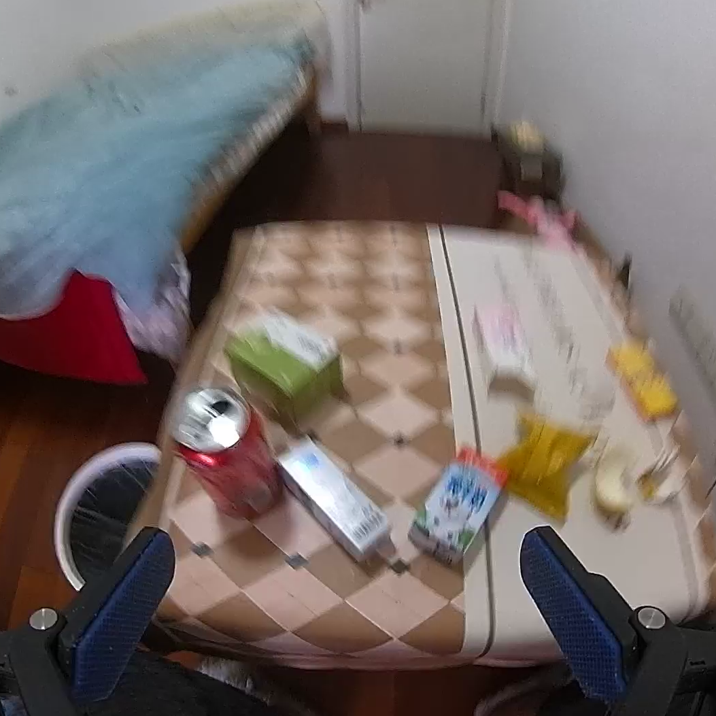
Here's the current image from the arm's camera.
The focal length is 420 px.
How far back from the lens is the red drink can (cm)? Round it.
The red drink can has a depth from the camera of 27 centimetres.
Tell me how wide the red drink can is. I need it in cm. Round it.
Edge to edge, the red drink can spans 6 centimetres.
Between the red drink can located at x=216, y=432 and the blue quilt located at x=88, y=180, how far is it (cm)? Round it.
As the crow flies, the blue quilt located at x=88, y=180 to the red drink can located at x=216, y=432 is 69 centimetres.
